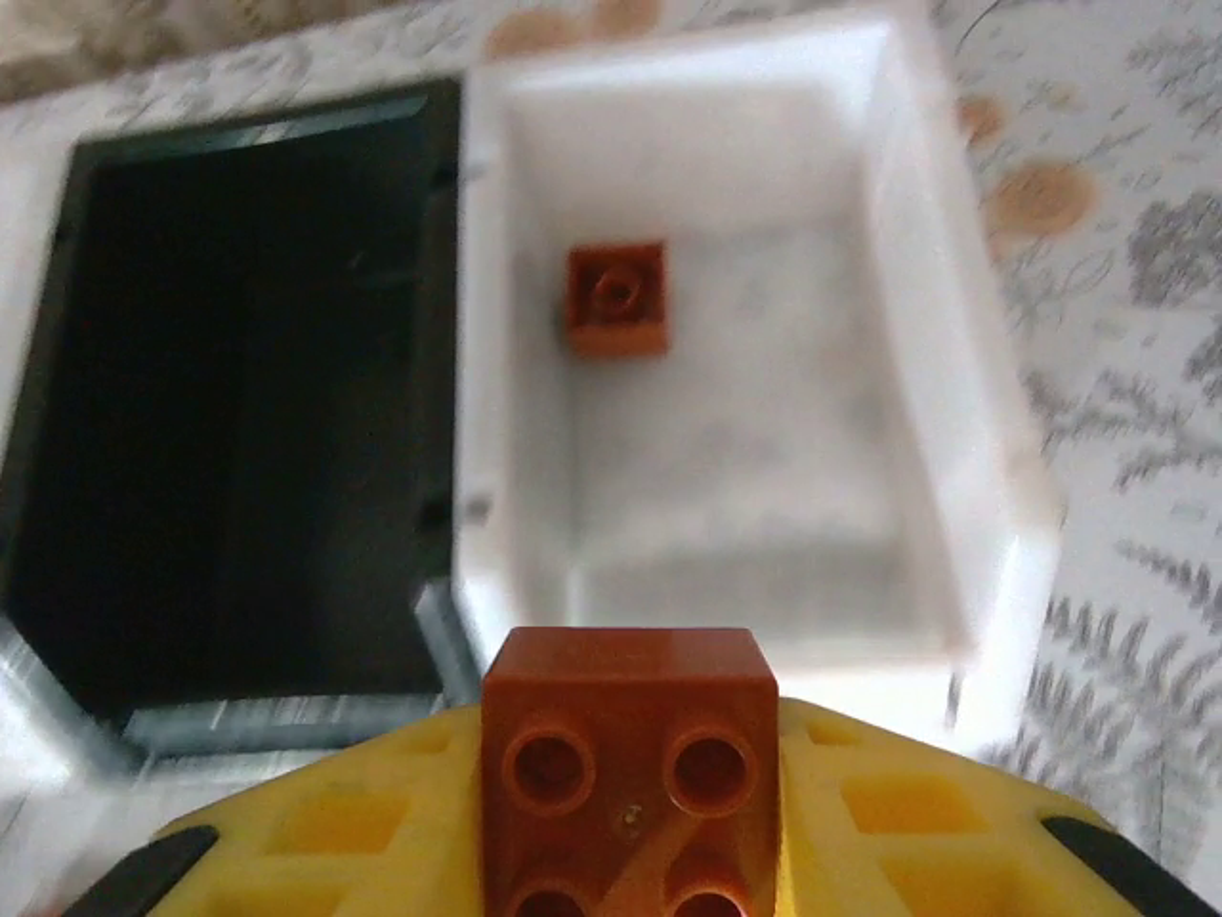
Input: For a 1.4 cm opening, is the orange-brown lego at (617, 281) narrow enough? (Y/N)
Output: N
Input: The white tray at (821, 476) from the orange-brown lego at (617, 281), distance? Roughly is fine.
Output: 9 cm
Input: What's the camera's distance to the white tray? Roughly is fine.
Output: 23 cm
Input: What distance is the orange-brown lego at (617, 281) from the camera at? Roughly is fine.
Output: 23 cm
